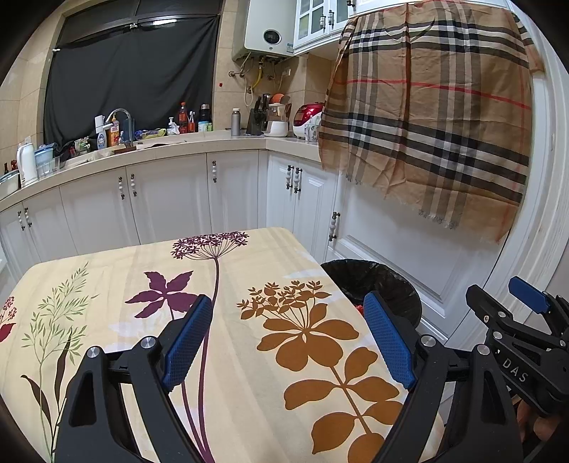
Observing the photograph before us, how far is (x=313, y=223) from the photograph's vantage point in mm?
947

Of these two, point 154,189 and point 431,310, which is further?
point 154,189

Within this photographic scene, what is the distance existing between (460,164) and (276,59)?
5.211ft

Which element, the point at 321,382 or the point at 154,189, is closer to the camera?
the point at 321,382

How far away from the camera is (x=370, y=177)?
556 mm

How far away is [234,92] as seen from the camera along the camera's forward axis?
4.464 feet

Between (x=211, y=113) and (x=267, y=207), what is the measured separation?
0.893 metres

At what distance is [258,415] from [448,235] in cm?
54.1

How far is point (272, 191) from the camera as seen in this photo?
1231 mm

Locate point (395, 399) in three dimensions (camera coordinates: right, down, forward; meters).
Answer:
(0.120, 0.178, 0.172)

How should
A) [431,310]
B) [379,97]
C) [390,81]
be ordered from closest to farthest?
[390,81]
[379,97]
[431,310]

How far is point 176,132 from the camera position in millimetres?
1314

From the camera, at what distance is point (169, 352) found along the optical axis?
2.59 inches

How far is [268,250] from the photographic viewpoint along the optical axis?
43.2 centimetres

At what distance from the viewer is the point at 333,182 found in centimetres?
77.9

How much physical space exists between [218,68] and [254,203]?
1.117 metres

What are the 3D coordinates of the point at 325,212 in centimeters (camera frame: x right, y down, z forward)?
(15.1, -10.6, 85.6)
